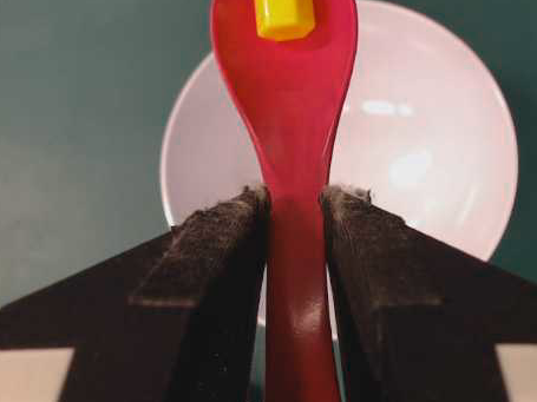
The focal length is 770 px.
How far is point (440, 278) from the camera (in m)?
0.10
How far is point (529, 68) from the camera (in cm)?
40.2
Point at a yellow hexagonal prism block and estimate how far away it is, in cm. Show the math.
Position in the image: (286, 5)
Edges: (255, 7), (312, 2)
Span in the image = √((312 - 255)² + (7 - 2)²) = 57 px
Physical span ≈ 1.2 cm
Depth = focal length × physical span / span in the image = 770 × 1.2 / 57 = 16.2 cm
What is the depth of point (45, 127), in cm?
42.4
